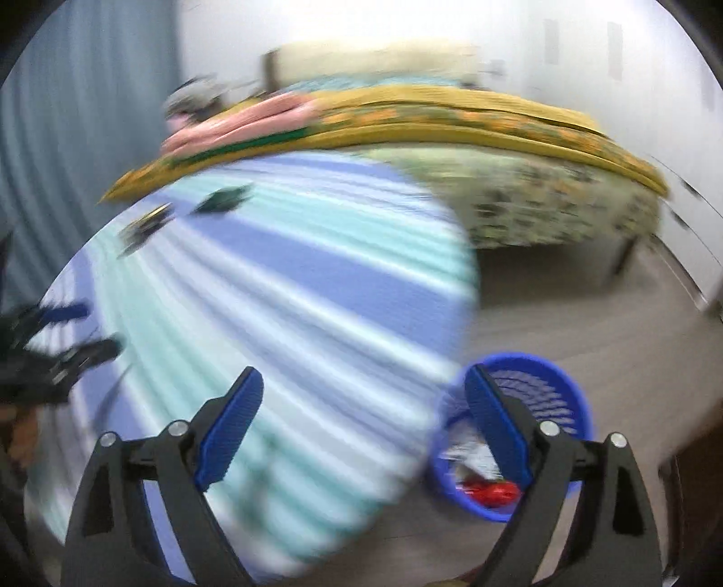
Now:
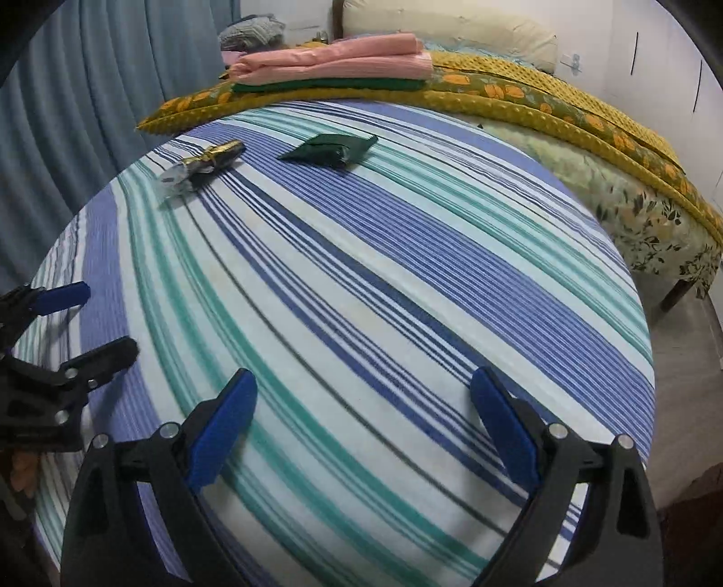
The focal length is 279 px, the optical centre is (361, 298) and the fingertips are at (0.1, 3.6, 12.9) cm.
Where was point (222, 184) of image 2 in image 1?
[156, 237]
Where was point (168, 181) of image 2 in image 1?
[121, 239]
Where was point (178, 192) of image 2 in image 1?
[129, 246]
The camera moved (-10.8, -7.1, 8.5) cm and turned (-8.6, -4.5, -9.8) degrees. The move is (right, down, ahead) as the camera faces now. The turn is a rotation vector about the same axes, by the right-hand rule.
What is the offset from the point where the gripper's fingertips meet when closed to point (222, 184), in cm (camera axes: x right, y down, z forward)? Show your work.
In image 1: (156, 237)
Lens distortion: too large to triangulate
Depth by eye ~ 21.7 cm
Right of the camera ~ -12.8 cm
Down from the camera ~ -10.5 cm
Offset = (right, down, depth) - fingertips = (-12.8, -10.5, 21.7) - (0.1, 3.6, 12.9) = (-12.9, -14.1, 8.8) cm
If I closed now, would that point be between the fingertips? no
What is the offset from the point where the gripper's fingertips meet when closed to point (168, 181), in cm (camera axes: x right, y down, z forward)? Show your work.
In image 1: (121, 239)
Lens distortion: too large to triangulate
Depth by eye ~ 18.5 cm
Right of the camera ~ -17.0 cm
Down from the camera ~ -10.3 cm
Offset = (right, down, depth) - fingertips = (-17.0, -10.3, 18.5) - (0.1, 3.6, 12.9) = (-17.1, -13.9, 5.6) cm
If I closed now, would that point be between the fingertips? no
